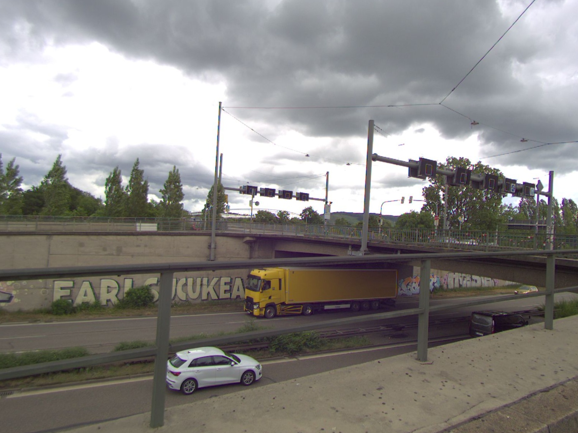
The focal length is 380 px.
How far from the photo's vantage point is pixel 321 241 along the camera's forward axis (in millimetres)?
31608

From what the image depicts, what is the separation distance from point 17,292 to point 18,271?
5.05ft

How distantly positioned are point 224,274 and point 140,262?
7.76 m

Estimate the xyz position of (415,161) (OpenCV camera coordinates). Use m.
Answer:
(9.22, -3.84, 27.95)

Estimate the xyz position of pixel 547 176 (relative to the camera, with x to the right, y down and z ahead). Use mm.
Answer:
(25972, -3838, 38912)

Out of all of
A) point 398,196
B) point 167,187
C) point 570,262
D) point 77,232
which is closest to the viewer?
point 570,262

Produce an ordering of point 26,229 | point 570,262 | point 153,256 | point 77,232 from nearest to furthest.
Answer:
point 570,262
point 26,229
point 77,232
point 153,256

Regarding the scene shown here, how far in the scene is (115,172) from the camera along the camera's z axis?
134 feet

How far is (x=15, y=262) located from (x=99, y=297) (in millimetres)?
6273

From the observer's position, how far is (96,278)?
30.0m

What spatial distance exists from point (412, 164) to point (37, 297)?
96.7 ft

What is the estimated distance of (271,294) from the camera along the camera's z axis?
3141 cm

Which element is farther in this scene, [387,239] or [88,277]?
[88,277]

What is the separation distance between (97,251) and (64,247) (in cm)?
230

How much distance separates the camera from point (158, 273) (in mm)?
32573

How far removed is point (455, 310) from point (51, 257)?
36363 mm

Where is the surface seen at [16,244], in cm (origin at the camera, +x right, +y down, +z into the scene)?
(-2005, 200, 2726)

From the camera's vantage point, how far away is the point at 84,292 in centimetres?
2952

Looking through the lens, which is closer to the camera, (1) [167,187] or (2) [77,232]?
(2) [77,232]

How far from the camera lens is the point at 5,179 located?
4069 cm

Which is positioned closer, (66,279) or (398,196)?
(66,279)

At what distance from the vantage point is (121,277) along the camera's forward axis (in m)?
31.0

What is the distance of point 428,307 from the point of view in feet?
127
